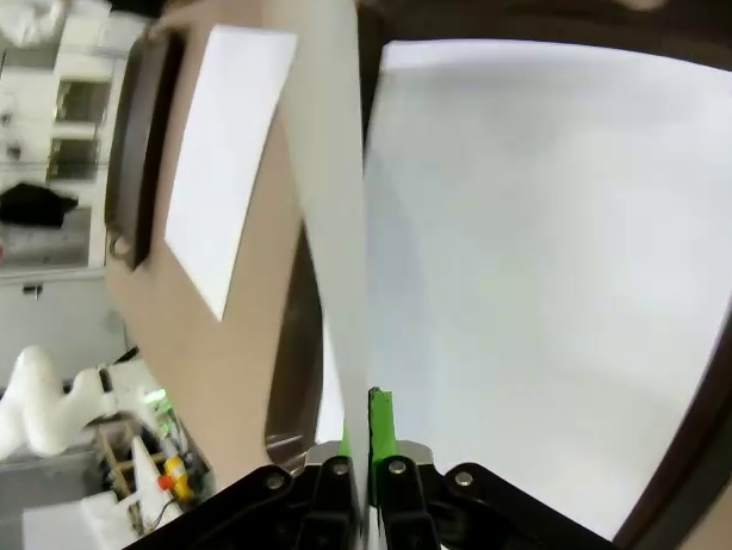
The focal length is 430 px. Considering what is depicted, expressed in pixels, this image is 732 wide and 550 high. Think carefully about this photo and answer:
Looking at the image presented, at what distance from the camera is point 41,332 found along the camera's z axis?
3751mm

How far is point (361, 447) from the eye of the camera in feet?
0.37

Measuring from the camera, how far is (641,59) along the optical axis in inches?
5.97

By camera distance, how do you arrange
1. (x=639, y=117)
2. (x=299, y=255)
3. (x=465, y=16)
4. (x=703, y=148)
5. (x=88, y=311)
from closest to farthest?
(x=703, y=148)
(x=639, y=117)
(x=465, y=16)
(x=299, y=255)
(x=88, y=311)

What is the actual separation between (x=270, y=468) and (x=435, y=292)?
164 millimetres

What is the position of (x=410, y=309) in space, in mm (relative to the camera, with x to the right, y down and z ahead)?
(27, 21, 258)

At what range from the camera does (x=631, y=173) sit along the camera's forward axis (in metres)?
0.16

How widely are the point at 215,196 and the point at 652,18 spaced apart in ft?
1.40

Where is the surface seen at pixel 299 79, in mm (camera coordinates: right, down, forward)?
(-56, -165, 335)

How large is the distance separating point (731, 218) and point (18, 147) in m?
4.59

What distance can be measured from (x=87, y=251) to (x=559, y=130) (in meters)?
4.85

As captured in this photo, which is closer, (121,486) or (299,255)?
(299,255)

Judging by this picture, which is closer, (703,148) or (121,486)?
(703,148)

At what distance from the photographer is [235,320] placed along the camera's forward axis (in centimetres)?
42.7

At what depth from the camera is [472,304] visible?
227mm

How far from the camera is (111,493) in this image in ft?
3.85

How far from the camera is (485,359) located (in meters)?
0.22

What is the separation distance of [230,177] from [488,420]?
33.9 cm

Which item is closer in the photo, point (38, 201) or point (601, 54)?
point (601, 54)

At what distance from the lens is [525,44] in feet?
0.64

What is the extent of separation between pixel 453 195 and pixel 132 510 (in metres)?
1.39

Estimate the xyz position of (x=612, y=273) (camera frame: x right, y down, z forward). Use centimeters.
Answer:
(11.1, -0.1, 17.3)

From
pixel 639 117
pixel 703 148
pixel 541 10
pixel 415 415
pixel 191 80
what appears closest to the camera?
pixel 703 148
